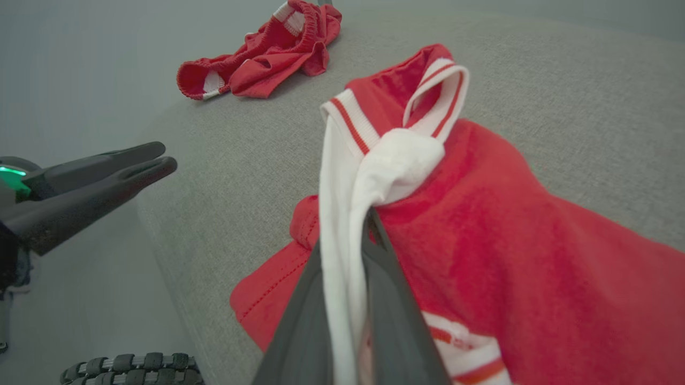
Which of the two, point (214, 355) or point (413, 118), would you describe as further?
point (214, 355)

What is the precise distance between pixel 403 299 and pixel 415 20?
39.3 cm

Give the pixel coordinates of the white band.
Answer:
[386, 160]

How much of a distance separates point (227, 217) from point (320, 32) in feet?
0.809

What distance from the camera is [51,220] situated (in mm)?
126

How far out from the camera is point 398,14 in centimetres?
37.8

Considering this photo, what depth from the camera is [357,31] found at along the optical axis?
362 millimetres

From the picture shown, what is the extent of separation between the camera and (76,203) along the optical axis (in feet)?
0.439

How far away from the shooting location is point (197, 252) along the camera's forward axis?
0.664ft

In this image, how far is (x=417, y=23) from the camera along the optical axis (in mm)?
335

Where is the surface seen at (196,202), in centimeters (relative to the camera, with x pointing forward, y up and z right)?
(23.3, -1.0, -12.9)

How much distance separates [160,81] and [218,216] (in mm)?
697

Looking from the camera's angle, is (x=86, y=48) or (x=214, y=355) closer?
(x=214, y=355)

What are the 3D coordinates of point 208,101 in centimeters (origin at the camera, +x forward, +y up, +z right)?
(33.9, 11.7, -17.3)

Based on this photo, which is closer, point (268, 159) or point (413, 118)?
point (413, 118)

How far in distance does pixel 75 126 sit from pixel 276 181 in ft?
2.423

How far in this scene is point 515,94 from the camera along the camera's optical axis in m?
0.201

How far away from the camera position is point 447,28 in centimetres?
30.7
